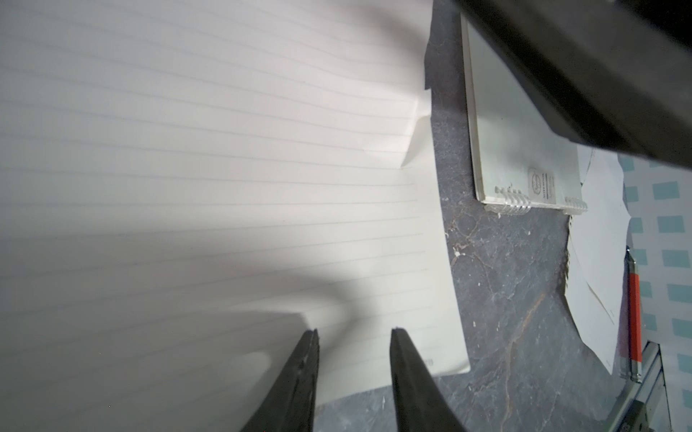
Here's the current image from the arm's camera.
In the direction the gripper is pointing, would moving 0.095 metres take the fingertips beyond the notebook at (x=522, y=158)? Return a boolean. false
Based on the image, should the gripper go left or right to retreat from the lined page at (x=220, y=197)? right
When the notebook at (x=522, y=158) is moved to the lined page at (x=220, y=197), does it go right or left in the photo? left
